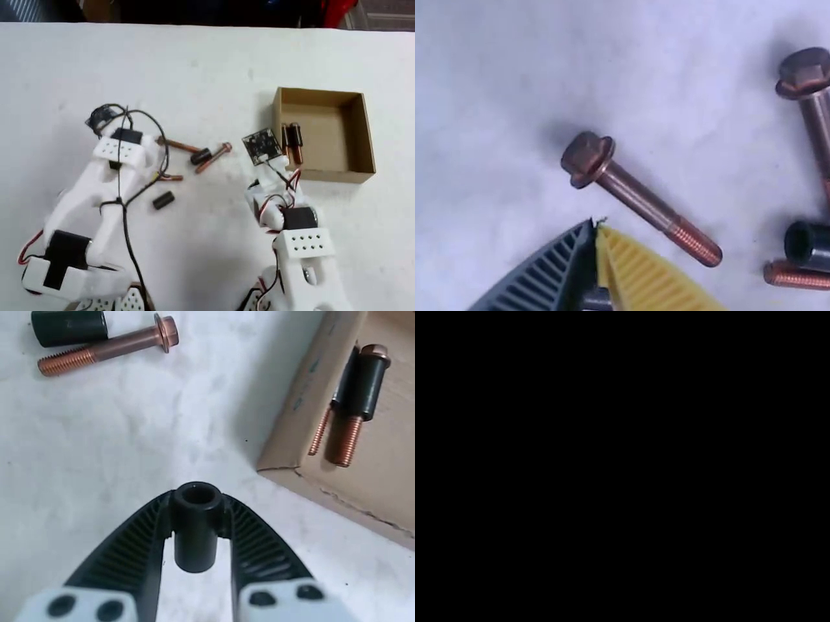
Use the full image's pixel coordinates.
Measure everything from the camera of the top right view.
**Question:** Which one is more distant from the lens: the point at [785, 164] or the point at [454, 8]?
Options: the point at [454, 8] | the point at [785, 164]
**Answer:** the point at [785, 164]

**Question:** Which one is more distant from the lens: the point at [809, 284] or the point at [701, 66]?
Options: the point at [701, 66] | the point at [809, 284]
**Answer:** the point at [809, 284]

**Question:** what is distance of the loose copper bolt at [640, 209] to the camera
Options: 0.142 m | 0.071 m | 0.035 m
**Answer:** 0.142 m

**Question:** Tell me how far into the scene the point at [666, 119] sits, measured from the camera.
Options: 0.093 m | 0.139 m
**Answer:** 0.139 m

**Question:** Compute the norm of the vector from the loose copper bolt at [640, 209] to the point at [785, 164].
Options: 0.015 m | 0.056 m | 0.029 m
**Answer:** 0.056 m

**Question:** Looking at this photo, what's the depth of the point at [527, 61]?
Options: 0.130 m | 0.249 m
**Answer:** 0.130 m

